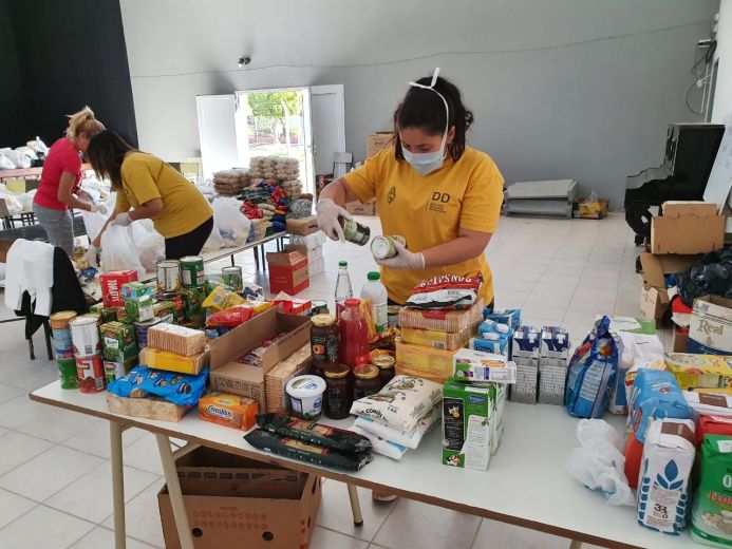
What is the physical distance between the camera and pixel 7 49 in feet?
40.2

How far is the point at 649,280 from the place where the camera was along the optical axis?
158 inches

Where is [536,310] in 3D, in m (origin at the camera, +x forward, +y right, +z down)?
(4.35, 1.36, 0.29)

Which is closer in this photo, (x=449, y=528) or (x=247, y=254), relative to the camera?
(x=449, y=528)

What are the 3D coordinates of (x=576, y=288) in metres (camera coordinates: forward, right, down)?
(4.87, 1.88, 0.13)

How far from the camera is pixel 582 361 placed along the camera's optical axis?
143 cm

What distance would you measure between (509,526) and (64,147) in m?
3.81

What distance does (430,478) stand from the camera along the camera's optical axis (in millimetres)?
1219

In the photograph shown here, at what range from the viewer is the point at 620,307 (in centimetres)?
437

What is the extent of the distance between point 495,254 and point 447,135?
14.7 feet

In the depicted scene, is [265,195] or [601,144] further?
[601,144]

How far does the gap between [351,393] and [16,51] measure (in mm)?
14511

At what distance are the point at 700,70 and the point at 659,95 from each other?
0.55 meters

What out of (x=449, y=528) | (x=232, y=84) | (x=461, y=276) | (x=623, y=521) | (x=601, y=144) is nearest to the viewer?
(x=623, y=521)

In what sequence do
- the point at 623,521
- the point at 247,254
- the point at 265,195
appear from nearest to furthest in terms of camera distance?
the point at 623,521, the point at 265,195, the point at 247,254

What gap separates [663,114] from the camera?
7590 millimetres

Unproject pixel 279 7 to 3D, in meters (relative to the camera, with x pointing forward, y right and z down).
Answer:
(9.52, -1.52, -4.68)

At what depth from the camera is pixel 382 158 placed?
2.09 m

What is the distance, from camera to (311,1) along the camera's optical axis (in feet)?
30.4

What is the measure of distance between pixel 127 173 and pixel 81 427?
1.38 meters

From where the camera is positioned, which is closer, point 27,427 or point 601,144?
point 27,427

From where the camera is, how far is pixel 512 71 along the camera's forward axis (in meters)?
8.34

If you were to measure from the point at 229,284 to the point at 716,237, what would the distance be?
11.8ft
